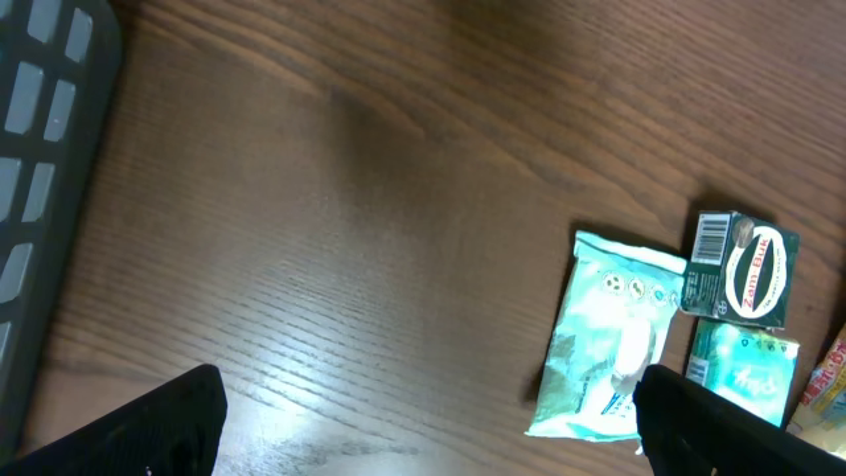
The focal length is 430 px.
Suppose the planner flips the frame vertically. Which side, left or right, holds the barcode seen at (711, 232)?
Options: left | right
Answer: right
On which side of the pale green packet seen at (624, 290), left or right as the camera sees it, should a brace go so it doesn't tip when the gripper pulls it sideways?
Options: left | right
Answer: left
